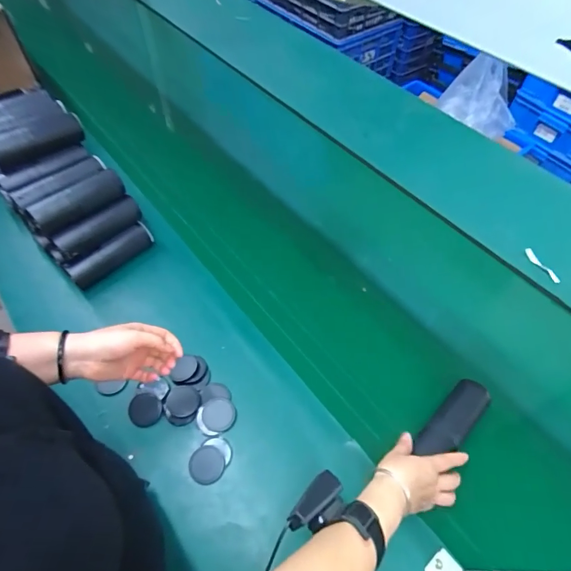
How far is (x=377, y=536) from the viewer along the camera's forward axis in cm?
39.9

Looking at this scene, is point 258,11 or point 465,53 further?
point 465,53

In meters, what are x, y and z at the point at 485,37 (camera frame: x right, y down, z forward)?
(0.088, -0.109, 0.174)

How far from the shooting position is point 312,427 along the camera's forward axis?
634mm

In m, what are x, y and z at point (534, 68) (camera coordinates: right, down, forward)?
(0.105, -0.091, 0.166)

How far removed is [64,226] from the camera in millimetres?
705

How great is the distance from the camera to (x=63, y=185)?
2.367 ft

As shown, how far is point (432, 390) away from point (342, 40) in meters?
1.732

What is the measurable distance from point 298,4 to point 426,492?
2.000m

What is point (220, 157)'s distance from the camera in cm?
169.7

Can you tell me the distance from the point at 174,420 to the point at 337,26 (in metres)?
1.821

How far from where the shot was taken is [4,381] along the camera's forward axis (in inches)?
11.05

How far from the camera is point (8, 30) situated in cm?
104.2

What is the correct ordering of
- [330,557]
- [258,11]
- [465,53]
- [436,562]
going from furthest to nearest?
1. [465,53]
2. [258,11]
3. [436,562]
4. [330,557]

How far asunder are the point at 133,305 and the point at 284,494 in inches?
17.37

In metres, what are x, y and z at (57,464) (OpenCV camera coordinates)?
(-0.153, 0.120, 0.264)

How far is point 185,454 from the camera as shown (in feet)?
1.966

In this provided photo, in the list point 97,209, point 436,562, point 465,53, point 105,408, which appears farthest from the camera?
point 465,53

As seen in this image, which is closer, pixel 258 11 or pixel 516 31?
pixel 516 31

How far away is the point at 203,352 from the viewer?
0.713 meters

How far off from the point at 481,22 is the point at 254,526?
23.27 inches

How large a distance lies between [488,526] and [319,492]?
29.4cm

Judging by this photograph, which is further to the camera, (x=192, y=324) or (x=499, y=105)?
(x=499, y=105)
